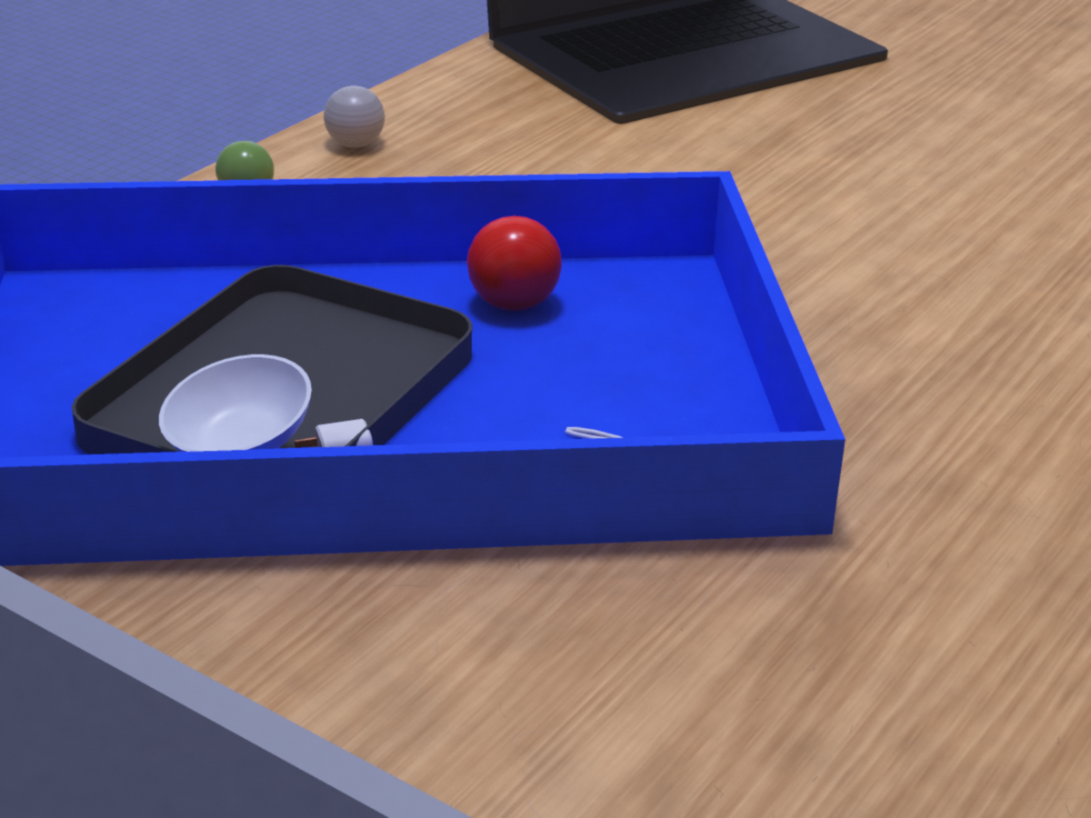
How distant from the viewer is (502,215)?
1462 millimetres

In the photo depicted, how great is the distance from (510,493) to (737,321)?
1.134ft

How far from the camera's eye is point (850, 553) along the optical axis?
1159 mm

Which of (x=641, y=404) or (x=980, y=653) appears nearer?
(x=980, y=653)

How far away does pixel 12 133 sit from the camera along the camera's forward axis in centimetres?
374.5

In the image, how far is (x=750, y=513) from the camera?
45.69 inches

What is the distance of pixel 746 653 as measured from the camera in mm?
1072

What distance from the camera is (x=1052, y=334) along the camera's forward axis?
1.41m

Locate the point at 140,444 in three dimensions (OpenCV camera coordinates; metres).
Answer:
(-0.271, 0.024, 1.198)

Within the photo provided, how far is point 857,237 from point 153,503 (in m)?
0.70

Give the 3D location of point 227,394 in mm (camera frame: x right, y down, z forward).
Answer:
(-217, -10, 1224)

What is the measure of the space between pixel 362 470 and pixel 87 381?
29.9cm

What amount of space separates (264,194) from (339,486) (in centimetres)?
39.4

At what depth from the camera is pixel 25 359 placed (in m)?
1.33

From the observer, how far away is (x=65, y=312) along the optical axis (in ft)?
4.57

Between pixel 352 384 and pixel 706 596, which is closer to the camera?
pixel 706 596
